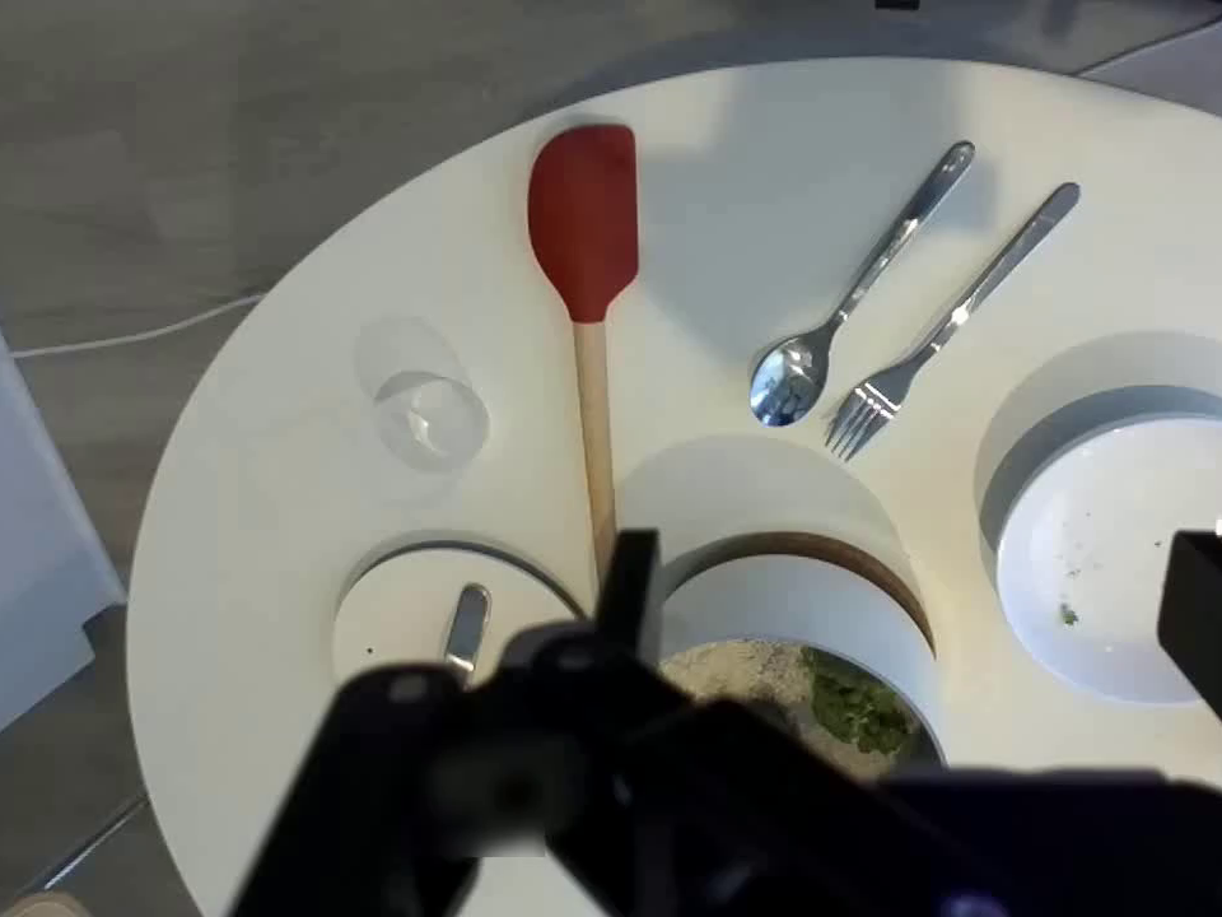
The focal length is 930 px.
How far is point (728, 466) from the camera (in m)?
0.584
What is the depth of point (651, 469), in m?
0.594
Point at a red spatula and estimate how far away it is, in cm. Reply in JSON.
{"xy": [582, 180], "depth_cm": 51.1}
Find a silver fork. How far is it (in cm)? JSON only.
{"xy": [871, 405], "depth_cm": 55.2}
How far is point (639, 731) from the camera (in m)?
0.094
